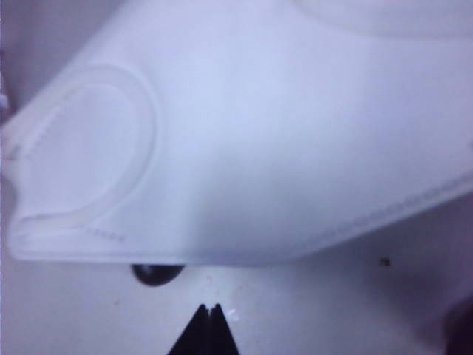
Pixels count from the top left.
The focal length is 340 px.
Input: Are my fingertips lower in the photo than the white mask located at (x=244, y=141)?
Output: Yes.
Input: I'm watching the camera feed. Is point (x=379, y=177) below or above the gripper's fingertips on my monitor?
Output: Above.
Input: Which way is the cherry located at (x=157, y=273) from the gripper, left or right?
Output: Left.
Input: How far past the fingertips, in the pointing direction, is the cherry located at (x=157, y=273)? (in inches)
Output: 0.6 in.
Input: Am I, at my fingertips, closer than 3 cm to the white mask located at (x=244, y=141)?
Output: No.
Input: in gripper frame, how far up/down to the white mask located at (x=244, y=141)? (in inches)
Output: 1.2 in up.
